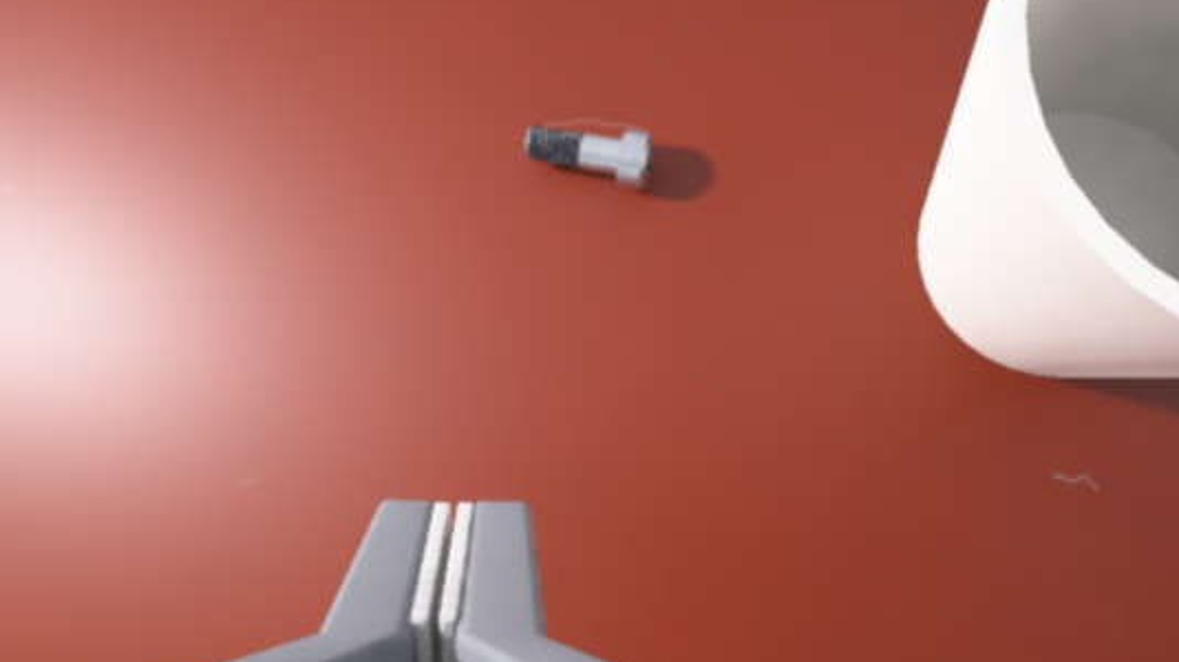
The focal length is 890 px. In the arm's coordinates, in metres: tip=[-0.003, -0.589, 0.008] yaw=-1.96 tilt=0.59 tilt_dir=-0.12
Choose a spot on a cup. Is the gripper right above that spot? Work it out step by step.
Cup: at (1129, 142)
Where the gripper would land: (580, 524)
Offset right in the picture ≈ 0.114 m
Offset up in the picture ≈ 0.080 m
Picture right, in the arm's axes = (cos(yaw), sin(yaw)) = (cos(-1.96), sin(-1.96)) = (-0.379, -0.925)
Picture up, in the arm's axes = (-sin(yaw), cos(yaw)) = (0.925, -0.379)
Move = offset right × picture right + offset up × picture up = 0.114 × (-0.379, -0.925) + 0.080 × (0.925, -0.379) = (0.031, -0.136) m
Goal = tip + move = (-0.003, -0.589) + (0.031, -0.136) = (0.028, -0.725) m
Length of the move = √(0.031² + (-0.136)²) = 0.139 m
Lined up (within 0.02 m)? 0.139 ≥ 0.02, so no
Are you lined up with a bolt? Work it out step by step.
Bolt: at (595, 153)
Where the gripper would land: (580, 524)
Offset right in the picture ≈ 0.004 m
Offset up in the picture ≈ 0.083 m
Picture right, in the arm's axes = (cos(yaw), sin(yaw)) = (cos(-1.96), sin(-1.96)) = (-0.379, -0.925)
Picture up, in the arm's axes = (-sin(yaw), cos(yaw)) = (0.925, -0.379)
Move = offset right × picture right + offset up × picture up = 0.004 × (-0.379, -0.925) + 0.083 × (0.925, -0.379) = (0.075, -0.035) m
Goal = tip + move = (-0.003, -0.589) + (0.075, -0.035) = (0.072, -0.624) m
Length of the move = √(0.075² + (-0.035)²) = 0.083 m
Lined up (within 0.02 m)? 0.083 ≥ 0.02, so no
